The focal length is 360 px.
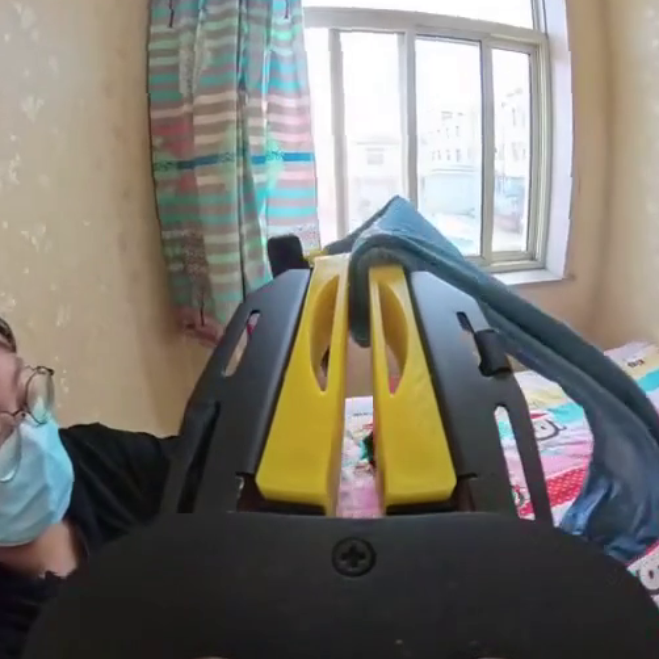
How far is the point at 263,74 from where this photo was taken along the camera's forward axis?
120.9 centimetres

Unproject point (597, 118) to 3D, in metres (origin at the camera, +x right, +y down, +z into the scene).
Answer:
(1.507, -1.125, 1.477)

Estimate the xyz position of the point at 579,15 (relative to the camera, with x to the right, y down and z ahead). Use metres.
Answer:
(1.371, -1.662, 1.211)

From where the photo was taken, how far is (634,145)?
136.0 centimetres

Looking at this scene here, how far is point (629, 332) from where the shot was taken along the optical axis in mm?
1694

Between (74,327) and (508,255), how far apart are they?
2162mm

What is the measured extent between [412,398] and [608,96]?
2.428 m

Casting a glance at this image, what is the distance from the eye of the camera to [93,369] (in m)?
0.986

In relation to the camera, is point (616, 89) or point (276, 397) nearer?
point (276, 397)

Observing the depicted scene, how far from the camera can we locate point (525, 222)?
6.476ft

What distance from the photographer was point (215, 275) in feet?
4.535

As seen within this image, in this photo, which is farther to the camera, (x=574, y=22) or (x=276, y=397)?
(x=574, y=22)

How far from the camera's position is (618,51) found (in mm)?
1212

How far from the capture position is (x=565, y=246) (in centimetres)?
179.7

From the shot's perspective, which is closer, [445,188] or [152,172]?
[152,172]

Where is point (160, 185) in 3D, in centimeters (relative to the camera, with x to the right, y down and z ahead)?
(-74.2, -59.8, 141.6)

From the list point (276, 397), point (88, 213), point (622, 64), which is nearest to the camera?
point (276, 397)

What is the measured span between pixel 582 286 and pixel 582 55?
1.353m

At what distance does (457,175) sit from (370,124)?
0.555 metres

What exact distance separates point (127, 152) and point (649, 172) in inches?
95.76

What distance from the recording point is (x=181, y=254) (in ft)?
5.094

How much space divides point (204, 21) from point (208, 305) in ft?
3.854

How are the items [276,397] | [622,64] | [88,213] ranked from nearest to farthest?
[276,397] → [88,213] → [622,64]
